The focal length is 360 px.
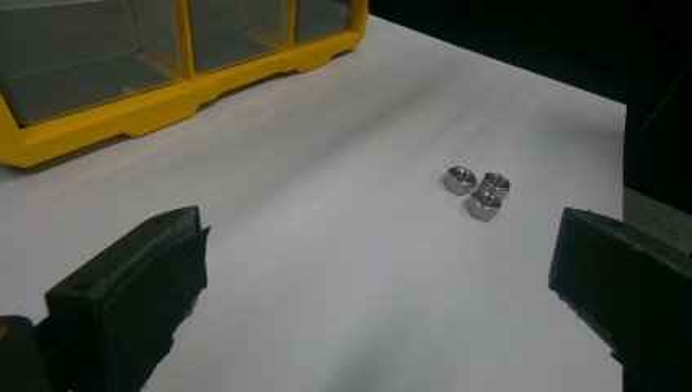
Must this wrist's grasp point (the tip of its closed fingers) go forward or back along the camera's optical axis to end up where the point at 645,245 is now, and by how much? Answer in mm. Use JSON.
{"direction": "back", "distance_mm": 46}

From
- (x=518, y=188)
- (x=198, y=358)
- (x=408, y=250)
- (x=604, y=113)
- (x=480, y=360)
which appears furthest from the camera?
(x=604, y=113)

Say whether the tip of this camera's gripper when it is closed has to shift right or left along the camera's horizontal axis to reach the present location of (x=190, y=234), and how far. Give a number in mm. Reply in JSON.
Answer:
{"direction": "left", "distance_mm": 46}

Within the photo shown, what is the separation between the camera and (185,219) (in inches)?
3.21

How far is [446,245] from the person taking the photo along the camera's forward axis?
9.30 inches

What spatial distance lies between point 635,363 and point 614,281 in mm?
15

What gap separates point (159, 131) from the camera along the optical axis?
270mm

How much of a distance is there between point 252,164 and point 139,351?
20.6cm

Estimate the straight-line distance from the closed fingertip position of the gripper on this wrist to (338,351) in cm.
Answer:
9.0

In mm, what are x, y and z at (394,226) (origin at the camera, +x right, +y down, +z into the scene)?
(33, 20, 240)

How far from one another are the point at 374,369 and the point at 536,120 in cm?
35.6

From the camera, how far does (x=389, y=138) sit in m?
0.322

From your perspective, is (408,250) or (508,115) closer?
(408,250)

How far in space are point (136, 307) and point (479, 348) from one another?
0.173m

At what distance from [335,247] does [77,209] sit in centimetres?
15.2

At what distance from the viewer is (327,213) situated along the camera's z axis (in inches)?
9.40

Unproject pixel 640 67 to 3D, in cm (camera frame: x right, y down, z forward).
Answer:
(91.7, -40.0, 109.4)

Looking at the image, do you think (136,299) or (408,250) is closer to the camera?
(136,299)

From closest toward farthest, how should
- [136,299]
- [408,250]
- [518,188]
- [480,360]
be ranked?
[136,299]
[480,360]
[408,250]
[518,188]

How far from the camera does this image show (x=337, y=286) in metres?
0.198

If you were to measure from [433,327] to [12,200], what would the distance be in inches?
9.75

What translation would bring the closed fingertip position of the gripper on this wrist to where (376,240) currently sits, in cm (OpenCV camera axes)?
(1.0, 2.1, 11.5)

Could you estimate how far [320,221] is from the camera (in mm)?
232

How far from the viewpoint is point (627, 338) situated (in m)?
0.070

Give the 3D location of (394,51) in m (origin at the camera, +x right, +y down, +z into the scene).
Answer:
(0.066, -0.199, 0.487)

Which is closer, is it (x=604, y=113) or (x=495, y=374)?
(x=495, y=374)

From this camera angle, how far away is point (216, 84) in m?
0.298
